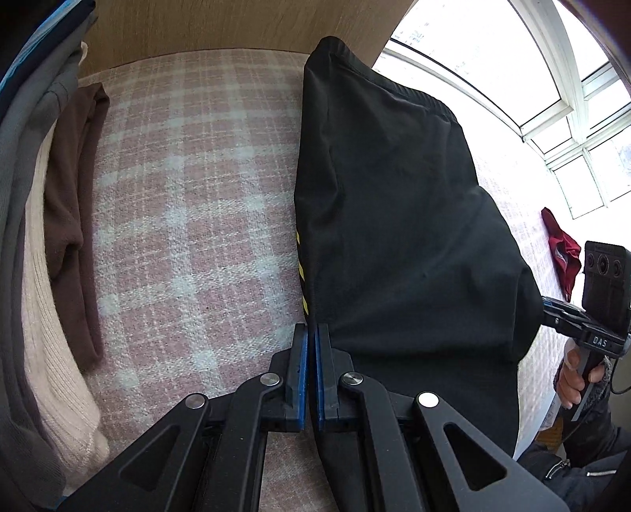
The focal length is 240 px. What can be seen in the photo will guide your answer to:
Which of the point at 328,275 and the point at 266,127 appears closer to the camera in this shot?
the point at 328,275

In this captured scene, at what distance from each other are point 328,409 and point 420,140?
0.25 metres

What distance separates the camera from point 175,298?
0.367ft

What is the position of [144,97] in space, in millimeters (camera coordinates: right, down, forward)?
(-139, -140, 127)

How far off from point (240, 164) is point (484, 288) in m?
0.21

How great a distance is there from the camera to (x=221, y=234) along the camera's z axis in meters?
0.13

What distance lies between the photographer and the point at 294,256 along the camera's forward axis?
0.14 m

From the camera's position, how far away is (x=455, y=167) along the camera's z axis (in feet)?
0.71

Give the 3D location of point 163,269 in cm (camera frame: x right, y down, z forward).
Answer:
(-8.0, 0.1, 11.3)

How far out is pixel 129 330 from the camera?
0.10 m

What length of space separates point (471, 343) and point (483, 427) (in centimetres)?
8.4

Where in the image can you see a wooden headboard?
(221, 27)

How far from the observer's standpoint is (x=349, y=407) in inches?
2.56

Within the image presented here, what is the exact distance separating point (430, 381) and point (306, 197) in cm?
14.6

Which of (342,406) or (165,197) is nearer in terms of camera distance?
(342,406)

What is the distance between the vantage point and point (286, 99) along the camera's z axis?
171 mm

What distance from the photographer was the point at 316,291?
13.1 centimetres

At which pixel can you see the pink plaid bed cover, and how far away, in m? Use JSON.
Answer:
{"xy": [189, 221], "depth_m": 0.124}

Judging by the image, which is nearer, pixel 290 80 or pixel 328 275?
pixel 328 275

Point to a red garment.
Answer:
(562, 247)
